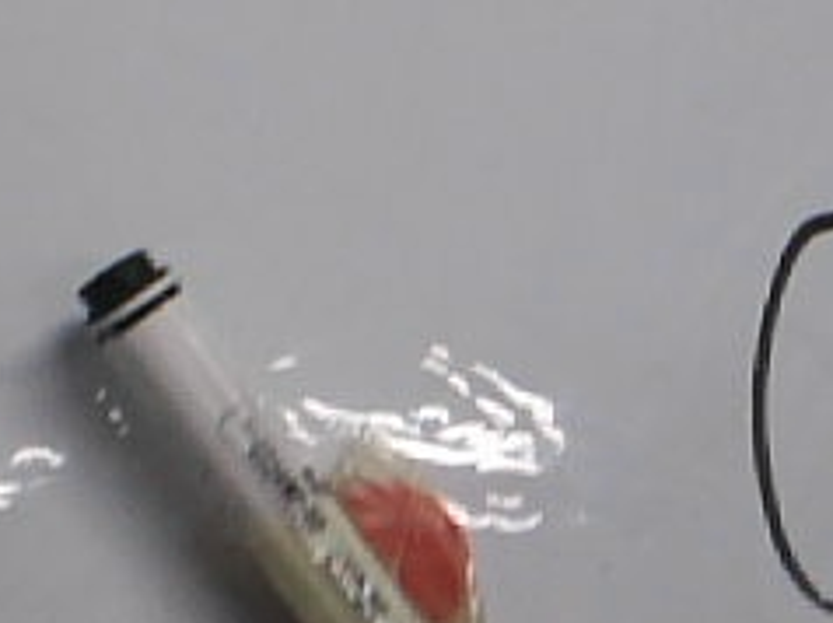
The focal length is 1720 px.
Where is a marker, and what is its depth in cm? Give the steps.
Position in the image: (348, 600)
Opposite edges: (291, 611), (373, 551)
Span in the image = √((373 − 291)² + (611 − 551)²) = 102 px
Real span ≈ 1.5 cm
Distance = focal length × real span / span in the image = 1720 × 1.5 / 102 = 25.3 cm
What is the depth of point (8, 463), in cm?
26.8
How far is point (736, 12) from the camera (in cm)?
29.7
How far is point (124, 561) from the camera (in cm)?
27.4
